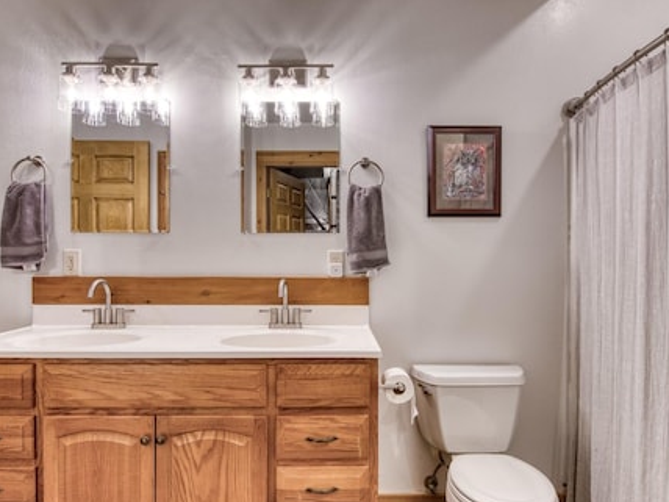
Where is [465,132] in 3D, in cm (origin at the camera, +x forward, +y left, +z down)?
(219, -60, -54)

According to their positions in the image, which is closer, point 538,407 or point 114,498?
point 114,498

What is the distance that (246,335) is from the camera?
1.93 meters

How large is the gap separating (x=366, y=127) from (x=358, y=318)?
87 cm

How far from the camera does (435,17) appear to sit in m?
2.22

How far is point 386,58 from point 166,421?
1784 millimetres

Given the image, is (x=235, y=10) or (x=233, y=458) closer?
(x=233, y=458)

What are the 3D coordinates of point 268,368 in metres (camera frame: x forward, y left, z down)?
(1.57, 0.22, 0.40)

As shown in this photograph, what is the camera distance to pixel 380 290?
7.10ft

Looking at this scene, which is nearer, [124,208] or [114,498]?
[114,498]

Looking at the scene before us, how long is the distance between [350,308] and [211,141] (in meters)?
0.99

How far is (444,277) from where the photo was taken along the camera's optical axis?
7.14 feet

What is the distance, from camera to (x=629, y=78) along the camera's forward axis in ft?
5.56

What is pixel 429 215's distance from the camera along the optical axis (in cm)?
218

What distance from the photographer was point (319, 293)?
2.13 m

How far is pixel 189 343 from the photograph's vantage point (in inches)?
66.9

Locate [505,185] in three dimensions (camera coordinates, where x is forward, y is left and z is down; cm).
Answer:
(220, -79, -30)

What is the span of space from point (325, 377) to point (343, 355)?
0.32 feet

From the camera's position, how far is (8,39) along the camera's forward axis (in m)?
2.21

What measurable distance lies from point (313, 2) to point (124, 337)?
170cm

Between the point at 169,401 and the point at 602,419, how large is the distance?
5.25ft
